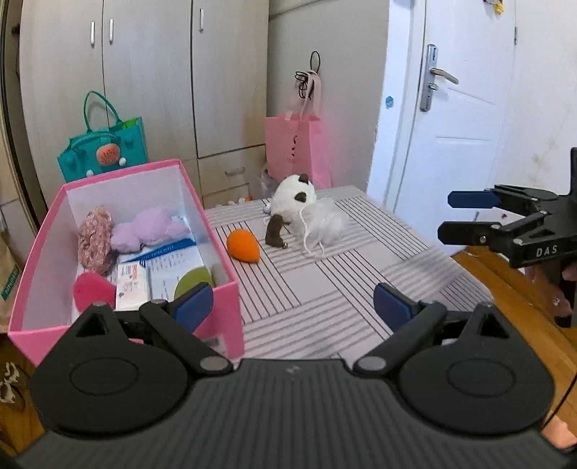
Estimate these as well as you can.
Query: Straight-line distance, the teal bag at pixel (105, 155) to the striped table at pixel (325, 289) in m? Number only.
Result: 0.748
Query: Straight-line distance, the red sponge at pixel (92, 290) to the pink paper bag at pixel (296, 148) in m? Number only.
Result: 0.805
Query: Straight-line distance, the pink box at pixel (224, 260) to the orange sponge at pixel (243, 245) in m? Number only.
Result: 0.142
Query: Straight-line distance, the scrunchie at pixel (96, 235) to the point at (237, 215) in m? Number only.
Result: 0.242
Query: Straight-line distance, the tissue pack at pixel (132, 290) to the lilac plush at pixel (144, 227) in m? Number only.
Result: 0.097
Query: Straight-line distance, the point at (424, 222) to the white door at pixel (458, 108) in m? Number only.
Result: 0.487
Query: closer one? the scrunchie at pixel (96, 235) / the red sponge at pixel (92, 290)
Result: red sponge
